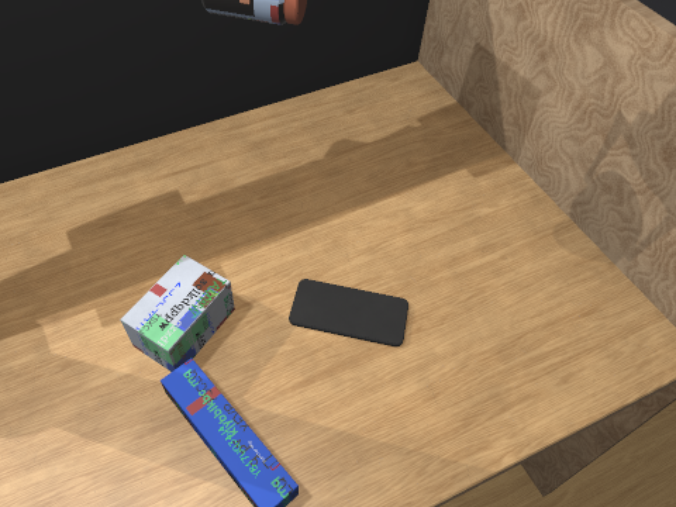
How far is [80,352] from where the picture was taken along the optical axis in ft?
2.45

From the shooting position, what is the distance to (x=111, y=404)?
708mm

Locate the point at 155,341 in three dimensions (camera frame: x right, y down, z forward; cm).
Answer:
(-22.2, 10.7, 68.5)

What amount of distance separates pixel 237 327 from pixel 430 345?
0.866 ft

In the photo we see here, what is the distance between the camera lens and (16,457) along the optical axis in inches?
26.02

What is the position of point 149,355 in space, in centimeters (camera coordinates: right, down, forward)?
(-24.8, 13.5, 74.1)

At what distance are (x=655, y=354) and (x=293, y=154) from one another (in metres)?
0.62

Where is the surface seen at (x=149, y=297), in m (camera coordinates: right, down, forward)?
(-0.241, 0.057, 0.721)

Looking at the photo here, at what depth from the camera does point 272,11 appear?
0.62 metres

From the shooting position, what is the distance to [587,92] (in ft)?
2.71

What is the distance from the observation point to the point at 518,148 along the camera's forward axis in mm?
993

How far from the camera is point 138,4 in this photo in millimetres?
816

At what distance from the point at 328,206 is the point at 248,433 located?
40.2cm

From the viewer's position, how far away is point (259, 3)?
615 millimetres

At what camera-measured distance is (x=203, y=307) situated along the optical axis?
71.8cm
